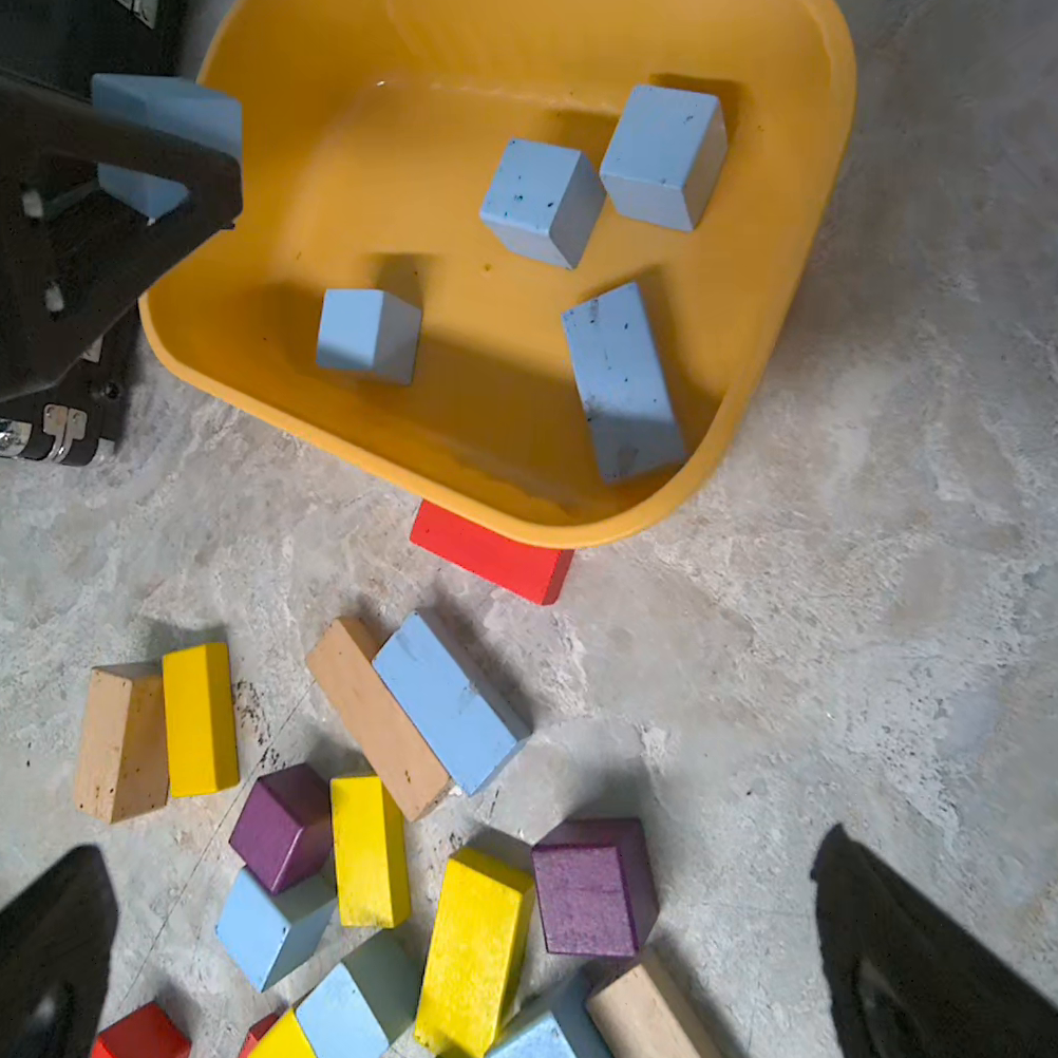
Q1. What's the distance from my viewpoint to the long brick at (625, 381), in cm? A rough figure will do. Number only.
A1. 24

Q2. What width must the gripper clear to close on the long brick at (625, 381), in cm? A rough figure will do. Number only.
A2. 3

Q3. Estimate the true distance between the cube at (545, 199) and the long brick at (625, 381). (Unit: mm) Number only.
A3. 65

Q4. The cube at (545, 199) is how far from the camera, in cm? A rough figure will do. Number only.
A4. 25

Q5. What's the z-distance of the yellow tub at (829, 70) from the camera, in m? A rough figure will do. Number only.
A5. 0.19

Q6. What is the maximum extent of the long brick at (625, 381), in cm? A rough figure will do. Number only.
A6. 6

